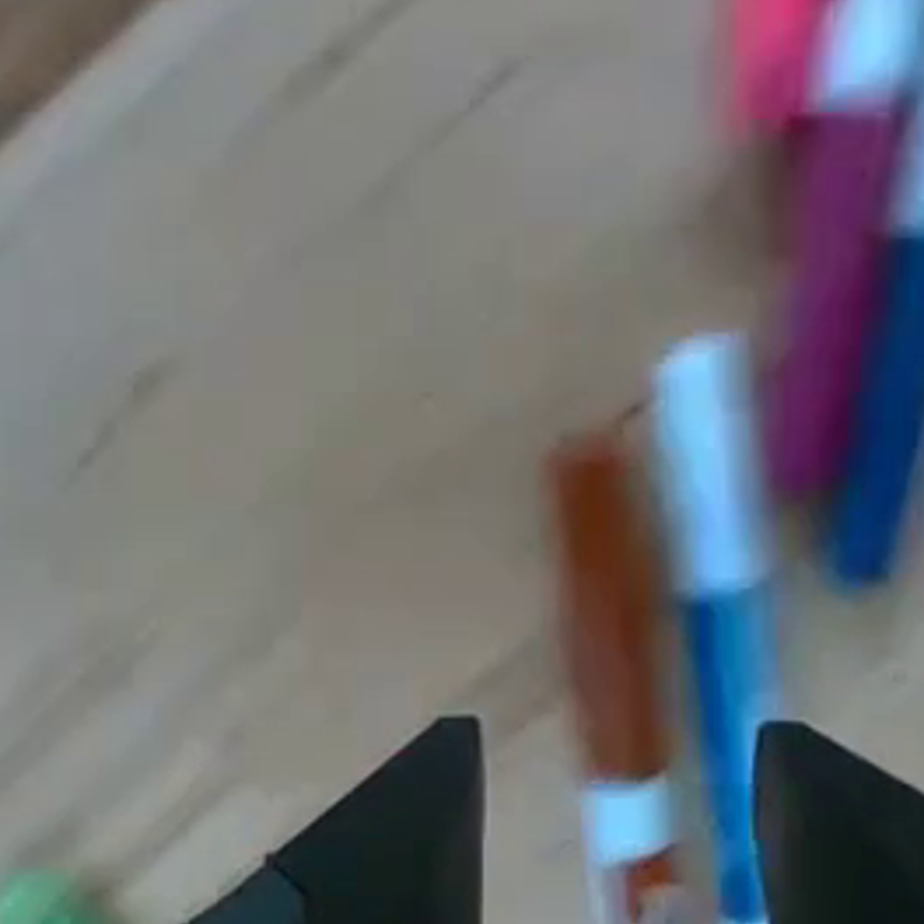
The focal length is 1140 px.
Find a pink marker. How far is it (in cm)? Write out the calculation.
Position in the image: (880, 15)
Opposite edges: (795, 208), (884, 224)
Apparent size = √((884 - 795)² + (224 - 208)²) = 90 px
Actual size ≈ 1.1 cm
Distance = focal length · actual size / apparent size = 1140 · 1.1 / 90 = 13.9 cm
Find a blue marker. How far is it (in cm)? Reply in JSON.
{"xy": [708, 446], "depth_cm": 14.4}
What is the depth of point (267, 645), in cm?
15.2
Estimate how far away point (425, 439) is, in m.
0.146
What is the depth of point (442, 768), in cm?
9.2
